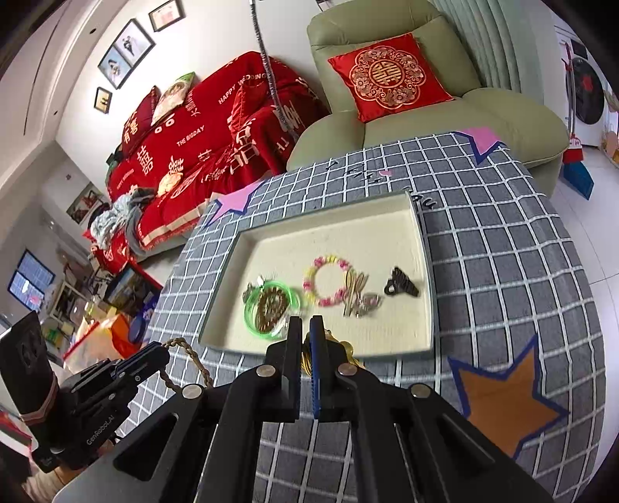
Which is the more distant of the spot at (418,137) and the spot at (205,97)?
It's the spot at (205,97).
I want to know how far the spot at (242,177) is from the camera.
The camera is 961mm from the spot at (242,177).
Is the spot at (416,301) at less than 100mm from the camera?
No
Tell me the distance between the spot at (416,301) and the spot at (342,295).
I'd say 85mm.
